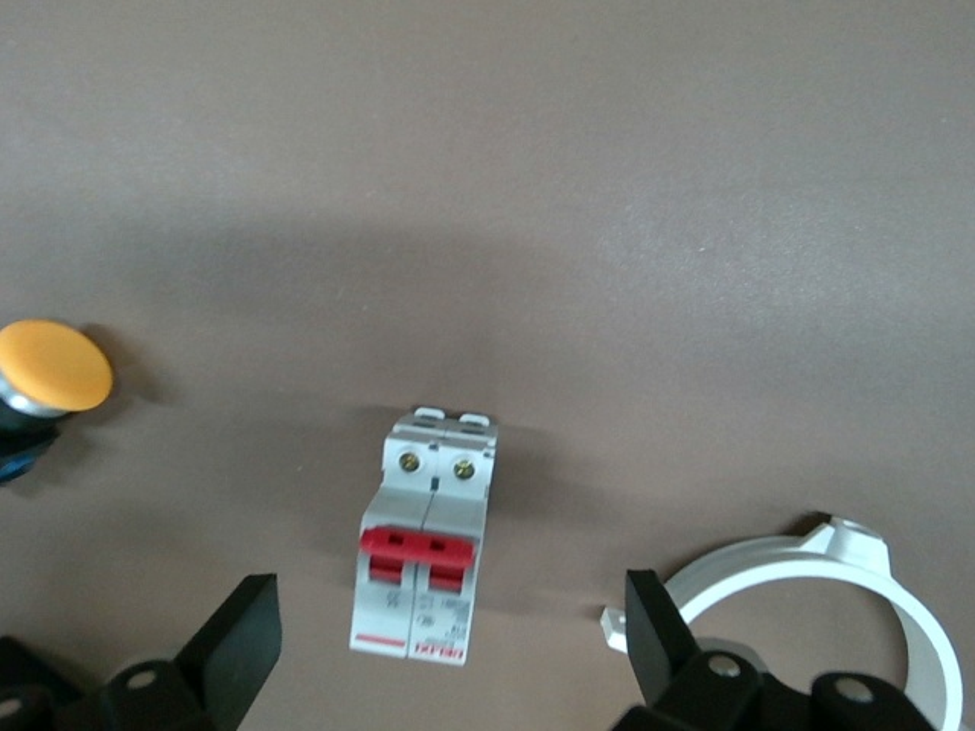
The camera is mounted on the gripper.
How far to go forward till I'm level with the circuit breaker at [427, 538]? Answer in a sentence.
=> To be level with the circuit breaker at [427, 538], the gripper must still advance 5 mm.
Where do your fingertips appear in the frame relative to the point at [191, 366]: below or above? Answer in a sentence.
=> In the frame, the fingertips are below the point at [191, 366].
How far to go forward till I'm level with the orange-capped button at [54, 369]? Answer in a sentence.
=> To be level with the orange-capped button at [54, 369], the gripper must still advance 58 mm.
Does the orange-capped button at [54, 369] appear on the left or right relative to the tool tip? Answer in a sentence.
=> The orange-capped button at [54, 369] is positioned to the gripper's left.
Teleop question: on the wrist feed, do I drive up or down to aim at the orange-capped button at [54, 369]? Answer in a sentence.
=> In my own camera frame, to point at the orange-capped button at [54, 369] I have to go up.
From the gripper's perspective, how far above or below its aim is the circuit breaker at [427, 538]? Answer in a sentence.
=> In the gripper frame, the vertical correction needed to align with the circuit breaker at [427, 538] is 11 mm up.
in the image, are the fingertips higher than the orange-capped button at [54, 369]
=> No.
